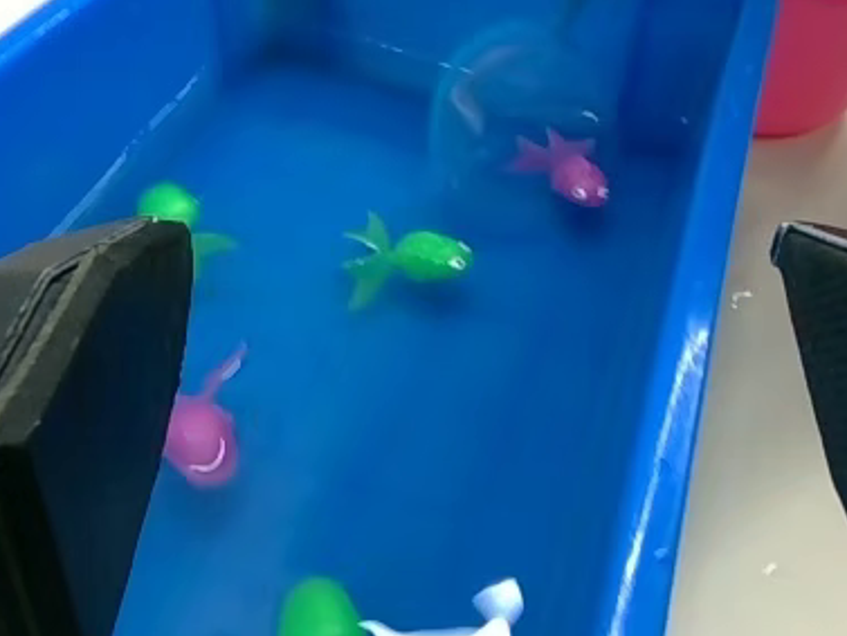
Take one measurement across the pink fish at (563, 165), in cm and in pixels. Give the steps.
Physical size ≈ 3.2 cm
Edges: (518, 152), (606, 179)
Size in the image = √((606 − 518)² + (179 − 152)²) = 92 px
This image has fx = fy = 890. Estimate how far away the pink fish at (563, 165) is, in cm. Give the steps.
Depth = focal length × physical size ÷ size in the image = 890 × 3.2 ÷ 92 = 31.0 cm
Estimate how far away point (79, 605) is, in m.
0.07
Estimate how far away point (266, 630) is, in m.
0.18
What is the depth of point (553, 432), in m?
0.22
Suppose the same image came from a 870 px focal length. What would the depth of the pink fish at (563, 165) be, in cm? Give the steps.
Depth = focal length × physical size ÷ size in the image = 870 × 3.2 ÷ 92 = 30.3 cm
